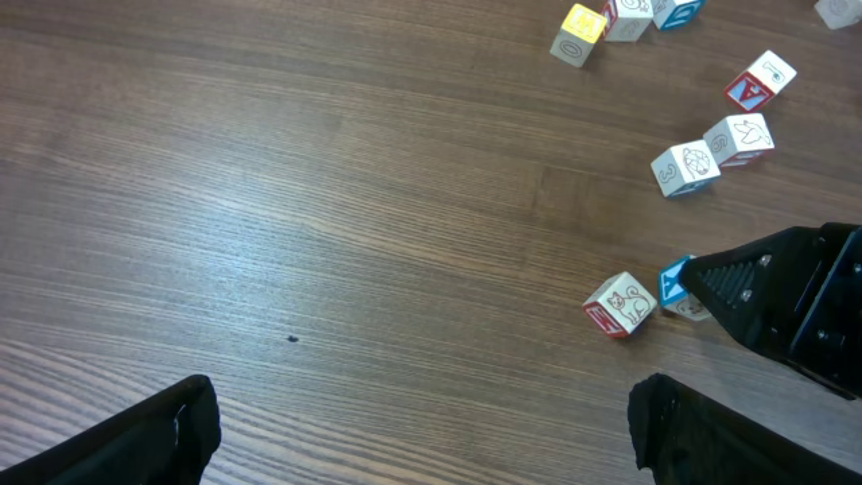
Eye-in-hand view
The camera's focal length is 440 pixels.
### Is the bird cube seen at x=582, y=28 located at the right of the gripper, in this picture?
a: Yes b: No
a

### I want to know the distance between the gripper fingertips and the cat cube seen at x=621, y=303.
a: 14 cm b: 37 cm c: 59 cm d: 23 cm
d

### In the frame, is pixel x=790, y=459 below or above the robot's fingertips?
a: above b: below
b

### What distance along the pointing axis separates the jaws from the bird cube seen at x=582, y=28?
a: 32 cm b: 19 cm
a

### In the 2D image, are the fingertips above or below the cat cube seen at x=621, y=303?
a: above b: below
b

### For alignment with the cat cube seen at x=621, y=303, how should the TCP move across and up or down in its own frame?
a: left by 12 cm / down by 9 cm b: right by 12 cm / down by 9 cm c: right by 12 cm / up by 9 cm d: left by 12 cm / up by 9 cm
b

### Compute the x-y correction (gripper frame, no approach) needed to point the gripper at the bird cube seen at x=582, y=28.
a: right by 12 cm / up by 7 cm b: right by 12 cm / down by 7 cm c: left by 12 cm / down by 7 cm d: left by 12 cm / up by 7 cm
a

